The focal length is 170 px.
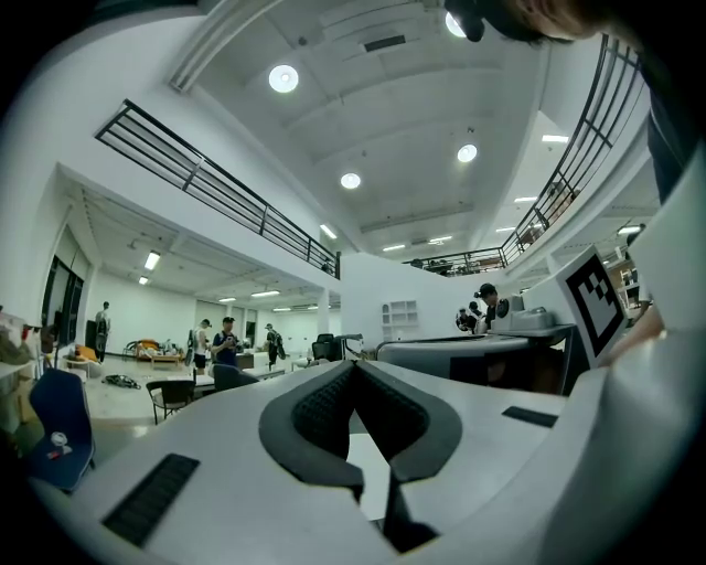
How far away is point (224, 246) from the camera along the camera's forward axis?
2.233 meters

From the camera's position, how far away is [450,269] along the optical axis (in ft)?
20.064

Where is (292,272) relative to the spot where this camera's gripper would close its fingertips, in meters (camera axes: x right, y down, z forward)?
(-1.365, -0.174, 3.563)

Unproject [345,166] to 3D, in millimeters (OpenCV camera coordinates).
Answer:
(-219, -3664, 4898)

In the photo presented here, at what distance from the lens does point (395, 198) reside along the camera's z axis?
20.696 ft

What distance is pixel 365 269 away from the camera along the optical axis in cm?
544.1

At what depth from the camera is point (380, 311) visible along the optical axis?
478.3 cm

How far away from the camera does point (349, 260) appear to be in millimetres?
5836

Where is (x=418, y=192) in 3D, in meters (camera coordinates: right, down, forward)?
(2.632, -3.382, 5.984)

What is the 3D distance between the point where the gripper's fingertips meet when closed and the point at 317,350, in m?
3.260

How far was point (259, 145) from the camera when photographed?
3.057 m

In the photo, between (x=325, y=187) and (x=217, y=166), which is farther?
(x=325, y=187)

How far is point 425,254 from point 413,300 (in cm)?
600.1

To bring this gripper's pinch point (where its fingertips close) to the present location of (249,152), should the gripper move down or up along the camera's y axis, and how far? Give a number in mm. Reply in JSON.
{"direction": "up", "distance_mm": 2975}

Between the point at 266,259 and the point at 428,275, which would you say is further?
the point at 428,275

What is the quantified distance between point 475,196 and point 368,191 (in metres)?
4.684

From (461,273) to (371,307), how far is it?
403.7 cm

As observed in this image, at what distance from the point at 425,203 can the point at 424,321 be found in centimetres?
510.7

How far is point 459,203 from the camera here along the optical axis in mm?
6333

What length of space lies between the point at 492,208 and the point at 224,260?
9704 mm

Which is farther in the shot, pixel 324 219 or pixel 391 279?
pixel 324 219

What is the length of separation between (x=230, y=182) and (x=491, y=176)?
25.695 ft

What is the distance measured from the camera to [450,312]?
414.8 cm

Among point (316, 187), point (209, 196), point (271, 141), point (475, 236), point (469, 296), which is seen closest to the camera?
point (209, 196)

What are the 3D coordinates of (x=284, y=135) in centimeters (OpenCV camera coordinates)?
(-188.1, -391.5, 357.4)

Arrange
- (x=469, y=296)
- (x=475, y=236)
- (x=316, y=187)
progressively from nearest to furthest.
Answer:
(x=469, y=296)
(x=316, y=187)
(x=475, y=236)

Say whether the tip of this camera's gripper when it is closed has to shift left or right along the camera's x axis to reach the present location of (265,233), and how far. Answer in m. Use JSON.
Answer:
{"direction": "left", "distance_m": 1.902}
